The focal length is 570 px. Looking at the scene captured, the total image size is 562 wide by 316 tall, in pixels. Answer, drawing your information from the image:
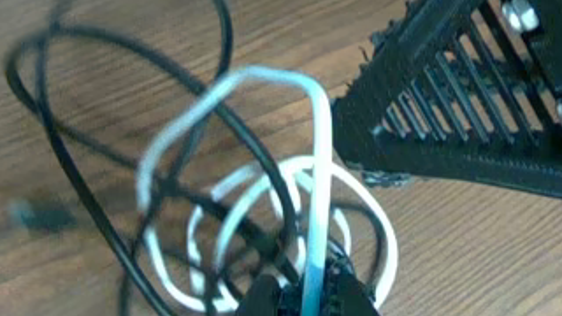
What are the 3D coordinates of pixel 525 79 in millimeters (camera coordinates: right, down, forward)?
(52, -16, 117)

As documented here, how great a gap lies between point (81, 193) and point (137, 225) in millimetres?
38

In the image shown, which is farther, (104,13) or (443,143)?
(104,13)

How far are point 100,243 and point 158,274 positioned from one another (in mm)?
38

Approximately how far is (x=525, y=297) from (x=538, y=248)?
34 mm

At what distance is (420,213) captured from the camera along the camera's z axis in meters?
0.37

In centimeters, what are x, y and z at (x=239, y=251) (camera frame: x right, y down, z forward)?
(-2.4, 5.4, 34.4)

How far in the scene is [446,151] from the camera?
130 millimetres

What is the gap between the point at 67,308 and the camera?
32.3cm

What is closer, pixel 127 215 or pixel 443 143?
pixel 443 143

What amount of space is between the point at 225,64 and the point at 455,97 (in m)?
0.27

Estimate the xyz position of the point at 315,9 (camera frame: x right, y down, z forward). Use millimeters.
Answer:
(25, -106, 400)

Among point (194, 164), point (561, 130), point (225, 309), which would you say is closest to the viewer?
point (561, 130)

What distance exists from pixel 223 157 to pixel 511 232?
0.19 m

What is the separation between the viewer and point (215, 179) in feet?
1.16

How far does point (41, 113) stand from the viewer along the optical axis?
35.0 centimetres

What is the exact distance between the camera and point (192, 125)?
36.2 centimetres

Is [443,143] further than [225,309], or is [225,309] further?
[225,309]

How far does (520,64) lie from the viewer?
0.12m

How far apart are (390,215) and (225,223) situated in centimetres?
10.4

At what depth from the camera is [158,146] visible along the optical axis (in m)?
0.35

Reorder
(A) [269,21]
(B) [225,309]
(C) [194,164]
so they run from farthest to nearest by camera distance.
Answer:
(A) [269,21], (C) [194,164], (B) [225,309]

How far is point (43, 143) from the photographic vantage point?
0.34 metres
